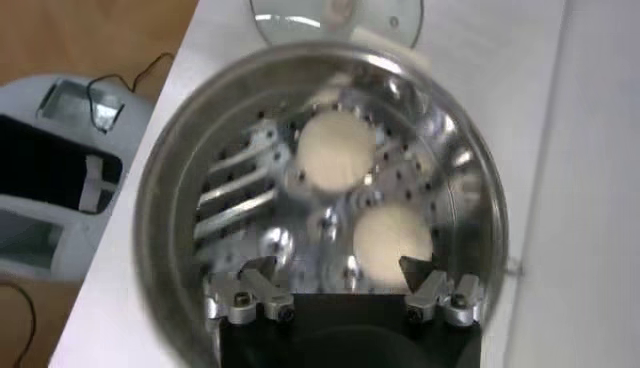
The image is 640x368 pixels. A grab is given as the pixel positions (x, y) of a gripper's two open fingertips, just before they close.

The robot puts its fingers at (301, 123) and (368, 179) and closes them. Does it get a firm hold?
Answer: Yes

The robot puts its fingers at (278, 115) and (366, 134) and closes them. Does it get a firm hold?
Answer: No

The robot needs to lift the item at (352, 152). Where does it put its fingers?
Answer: [[298, 123], [369, 181]]

